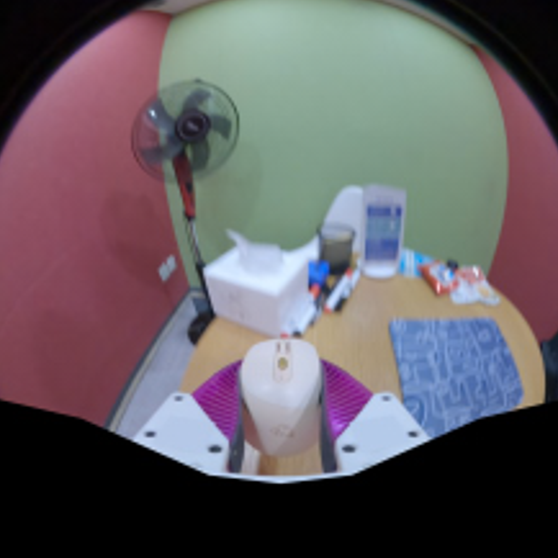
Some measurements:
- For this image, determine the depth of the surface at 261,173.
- 115.1 centimetres
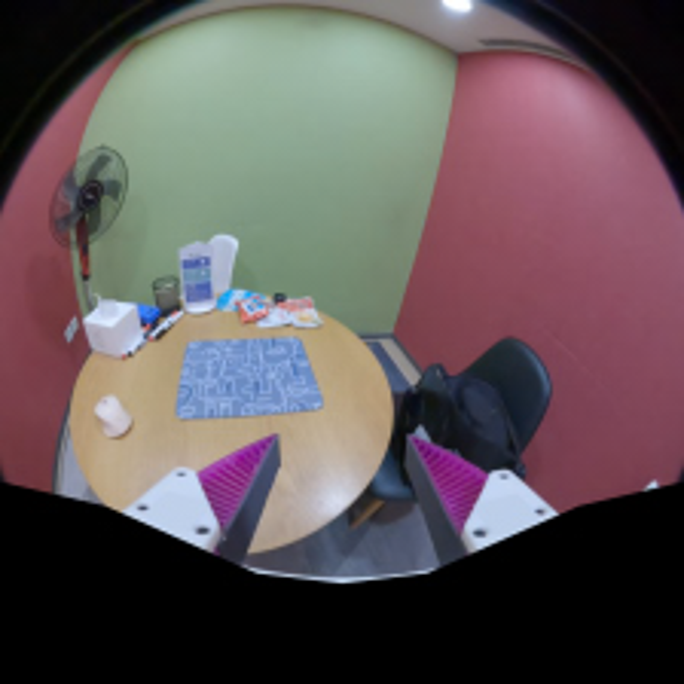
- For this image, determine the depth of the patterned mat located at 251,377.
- 55.0 centimetres
